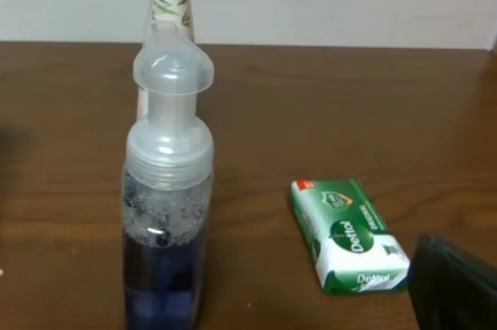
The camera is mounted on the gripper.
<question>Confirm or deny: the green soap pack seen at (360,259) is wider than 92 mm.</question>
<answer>no</answer>
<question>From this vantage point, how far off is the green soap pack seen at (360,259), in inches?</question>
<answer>Depth: 11.1 in.</answer>
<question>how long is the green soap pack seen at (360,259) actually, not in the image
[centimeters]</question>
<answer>My estimate is 8.4 cm.</answer>
